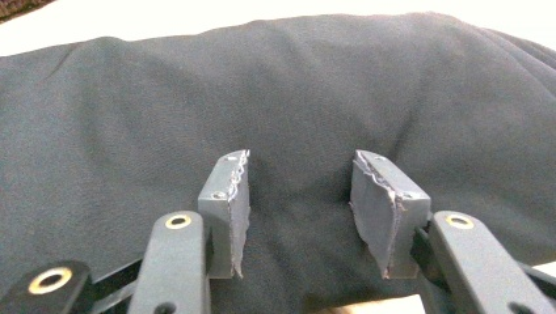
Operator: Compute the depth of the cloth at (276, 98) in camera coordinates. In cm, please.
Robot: 10.5 cm
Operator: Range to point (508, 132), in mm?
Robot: 105 mm
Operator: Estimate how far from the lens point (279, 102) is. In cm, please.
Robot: 10.4 cm
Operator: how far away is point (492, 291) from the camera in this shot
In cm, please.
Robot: 4.9 cm
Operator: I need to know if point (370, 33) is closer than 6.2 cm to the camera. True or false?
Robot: false
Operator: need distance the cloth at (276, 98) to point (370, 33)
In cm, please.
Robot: 6.4 cm
